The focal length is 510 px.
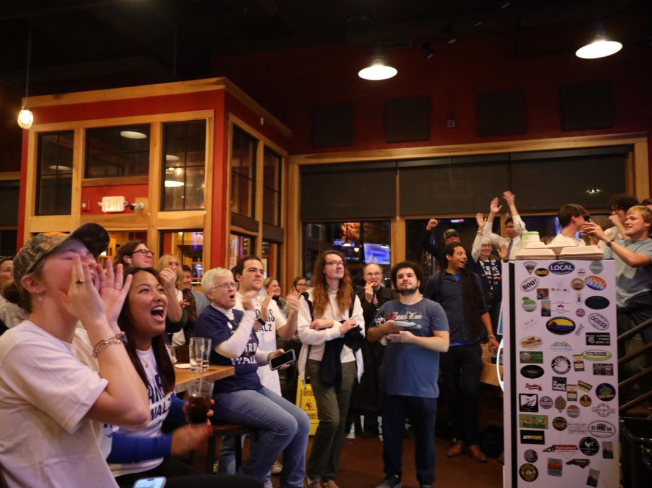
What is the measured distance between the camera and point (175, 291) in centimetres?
391

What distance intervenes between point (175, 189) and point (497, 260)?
15.0ft

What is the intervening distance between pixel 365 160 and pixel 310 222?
59.2 inches

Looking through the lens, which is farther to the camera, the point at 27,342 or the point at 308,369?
the point at 308,369

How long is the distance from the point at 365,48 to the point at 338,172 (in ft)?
7.24

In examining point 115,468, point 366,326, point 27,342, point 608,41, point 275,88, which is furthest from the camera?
point 275,88

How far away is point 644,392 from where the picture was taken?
3921 mm

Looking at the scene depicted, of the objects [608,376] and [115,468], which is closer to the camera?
[115,468]

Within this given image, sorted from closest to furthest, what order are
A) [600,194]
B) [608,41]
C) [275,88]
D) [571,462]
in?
[571,462] → [608,41] → [600,194] → [275,88]

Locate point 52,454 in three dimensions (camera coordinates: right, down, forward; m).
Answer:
(-0.67, 0.52, 1.24)

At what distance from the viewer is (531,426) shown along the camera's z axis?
328 cm

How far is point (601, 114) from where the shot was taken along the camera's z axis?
26.6 feet

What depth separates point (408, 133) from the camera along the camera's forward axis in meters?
8.86

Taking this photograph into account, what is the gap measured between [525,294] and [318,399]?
156cm

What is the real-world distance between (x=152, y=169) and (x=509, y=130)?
224 inches

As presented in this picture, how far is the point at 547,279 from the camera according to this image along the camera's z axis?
11.0 ft

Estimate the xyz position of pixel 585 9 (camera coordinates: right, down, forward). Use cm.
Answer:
(380, -345, 762)

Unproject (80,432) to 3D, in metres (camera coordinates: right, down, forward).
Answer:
(-0.63, 0.48, 1.30)

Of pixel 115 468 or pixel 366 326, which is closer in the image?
pixel 115 468

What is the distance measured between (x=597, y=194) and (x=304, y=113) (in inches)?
199

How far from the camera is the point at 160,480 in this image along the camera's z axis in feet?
4.21

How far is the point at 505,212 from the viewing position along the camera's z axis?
8.43m

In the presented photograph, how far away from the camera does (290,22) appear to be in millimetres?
8816
